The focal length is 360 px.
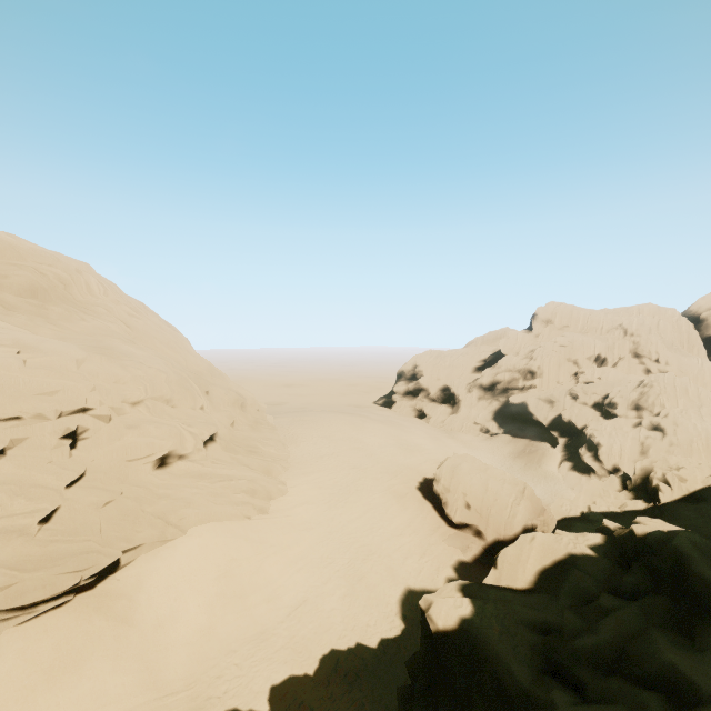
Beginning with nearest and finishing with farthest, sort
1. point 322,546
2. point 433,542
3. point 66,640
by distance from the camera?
point 66,640 → point 322,546 → point 433,542

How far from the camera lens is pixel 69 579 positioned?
14.3 metres

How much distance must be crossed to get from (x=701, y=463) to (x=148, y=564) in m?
30.9

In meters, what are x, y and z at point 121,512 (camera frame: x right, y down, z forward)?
(-12.11, 8.14, 18.41)

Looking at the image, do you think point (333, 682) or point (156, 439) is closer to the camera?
point (333, 682)

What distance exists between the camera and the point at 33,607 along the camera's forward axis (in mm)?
13695

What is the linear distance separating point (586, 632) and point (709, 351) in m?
91.4

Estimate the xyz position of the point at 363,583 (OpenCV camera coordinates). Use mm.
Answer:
(538, 14740, 22953)

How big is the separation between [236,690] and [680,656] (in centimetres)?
1737

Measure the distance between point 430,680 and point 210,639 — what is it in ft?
46.9

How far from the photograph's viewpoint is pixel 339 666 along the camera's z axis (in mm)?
17922

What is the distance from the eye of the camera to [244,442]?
33031 millimetres

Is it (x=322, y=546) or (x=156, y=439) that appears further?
(x=322, y=546)

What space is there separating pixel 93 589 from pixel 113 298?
22644mm

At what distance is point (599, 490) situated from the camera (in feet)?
72.4

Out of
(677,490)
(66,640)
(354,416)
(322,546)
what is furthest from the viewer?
(354,416)

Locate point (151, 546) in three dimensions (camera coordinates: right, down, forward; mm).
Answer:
(-10851, 10141, 18922)

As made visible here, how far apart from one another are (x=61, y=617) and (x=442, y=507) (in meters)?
27.0

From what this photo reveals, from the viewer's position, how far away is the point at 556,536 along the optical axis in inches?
408

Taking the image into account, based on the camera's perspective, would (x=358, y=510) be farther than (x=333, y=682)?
Yes

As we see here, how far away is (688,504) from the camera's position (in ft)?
57.6

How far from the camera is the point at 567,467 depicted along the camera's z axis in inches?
1767

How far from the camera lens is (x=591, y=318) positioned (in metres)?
73.0
